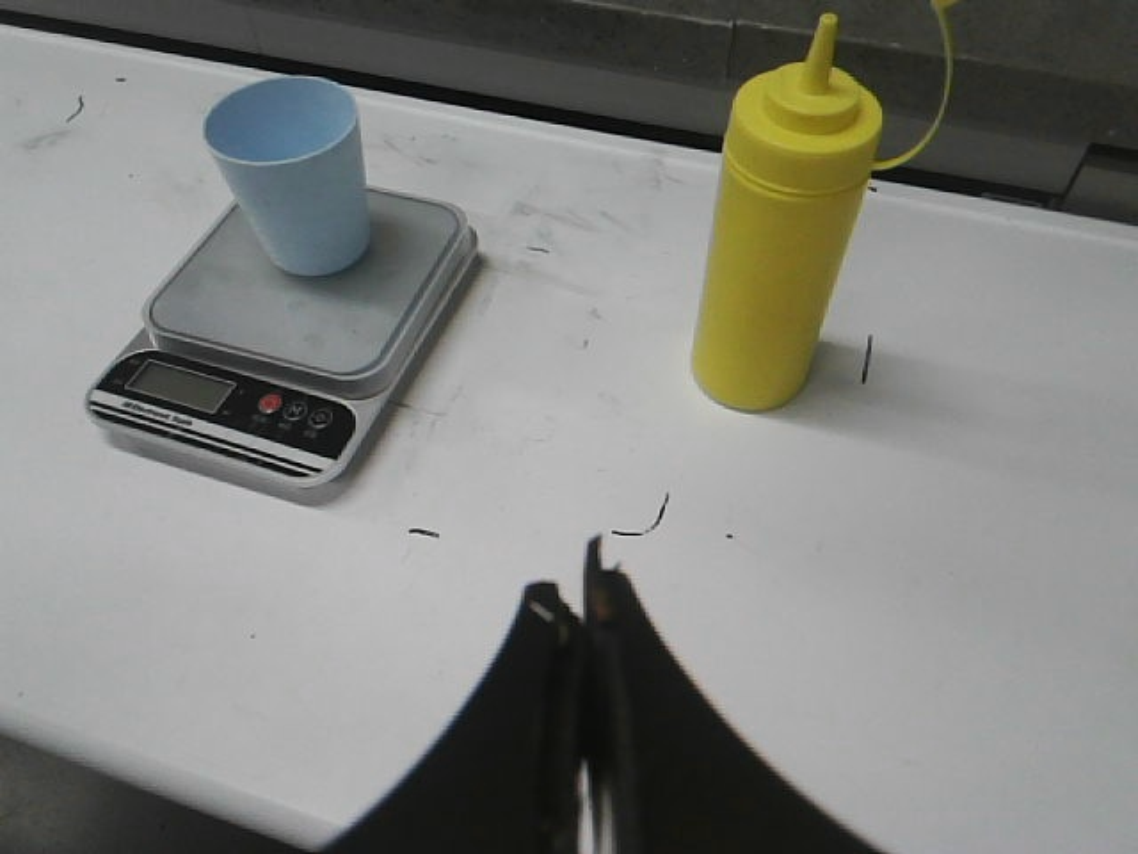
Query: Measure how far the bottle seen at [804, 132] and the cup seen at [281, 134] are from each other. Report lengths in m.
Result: Approx. 0.270 m.
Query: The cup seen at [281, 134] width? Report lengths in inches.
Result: Approx. 2.7 in.
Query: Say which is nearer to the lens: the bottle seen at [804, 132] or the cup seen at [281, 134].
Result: The bottle.
